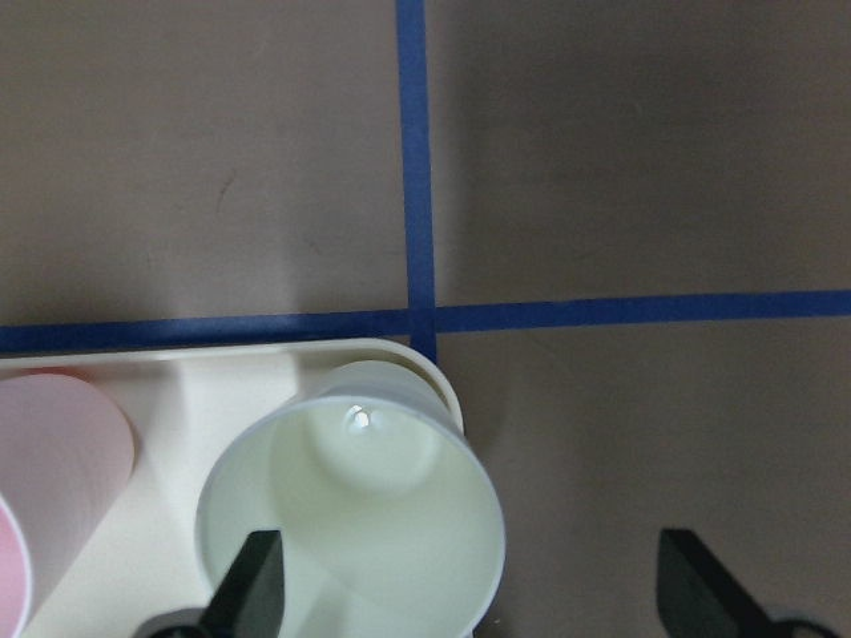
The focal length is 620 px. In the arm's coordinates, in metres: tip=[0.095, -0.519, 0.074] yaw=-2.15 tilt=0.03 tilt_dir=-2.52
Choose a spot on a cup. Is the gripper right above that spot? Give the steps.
Cup: at (367, 477)
Going straight down, the gripper lands at: (457, 443)
Offset right in the picture ≈ -0.035 m
Offset up in the picture ≈ -0.012 m
Picture right, in the arm's axes = (cos(yaw), sin(yaw)) = (cos(-2.15), sin(-2.15)) = (-0.547, -0.837)
Picture up, in the arm's axes = (-sin(yaw), cos(yaw)) = (0.837, -0.547)
Move = offset right × picture right + offset up × picture up = -0.035 × (-0.547, -0.837) + (-0.012) × (0.837, -0.547) = (0.009, 0.036) m
Target = tip + move = (0.095, -0.519) + (0.009, 0.036) = (0.104, -0.483) m
Length of the move = √(0.009² + 0.036²) = 0.037 m
Lined up (within 0.02 m)? 0.037 ≥ 0.02, so no
